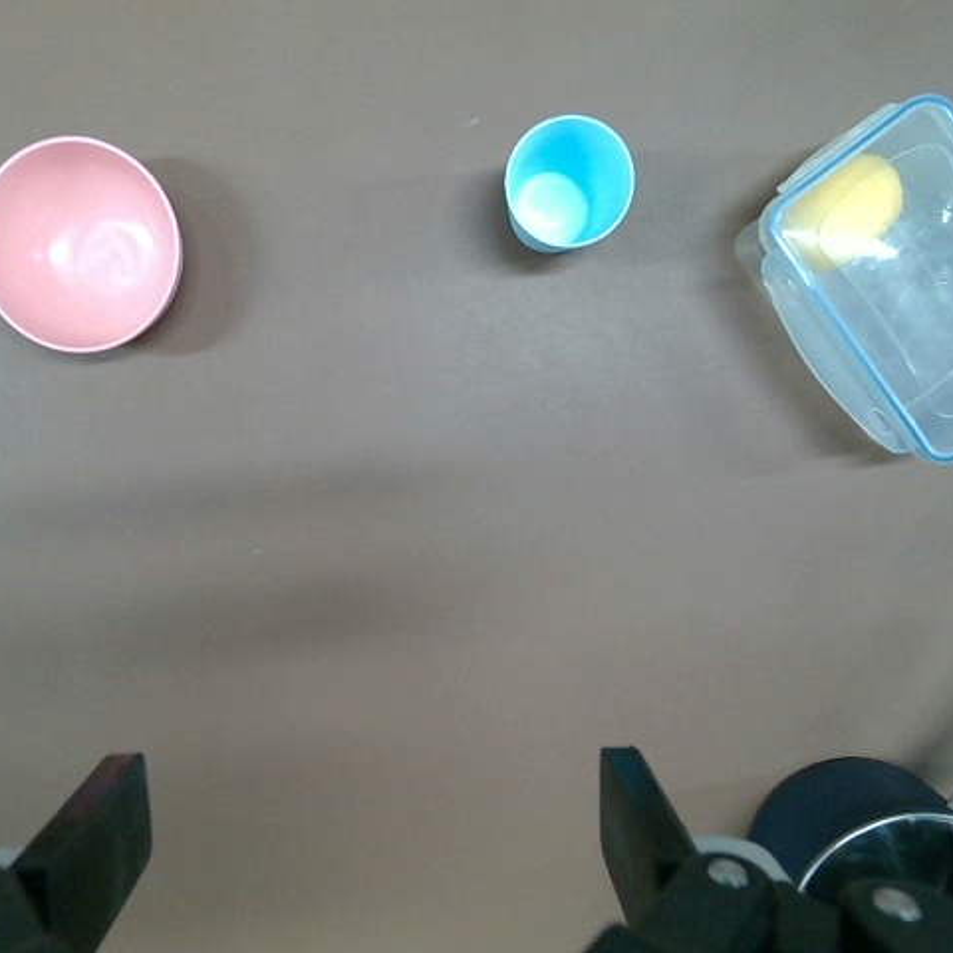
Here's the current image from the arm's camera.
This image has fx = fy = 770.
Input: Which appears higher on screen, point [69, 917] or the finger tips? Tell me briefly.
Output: The finger tips are higher in the photo.
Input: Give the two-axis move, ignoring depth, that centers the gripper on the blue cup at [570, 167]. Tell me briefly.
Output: It needs 10.9 cm to the right and 22.6 cm up.
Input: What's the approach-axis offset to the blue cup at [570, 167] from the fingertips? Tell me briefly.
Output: About 37.3 cm.
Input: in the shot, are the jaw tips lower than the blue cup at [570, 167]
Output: Yes.
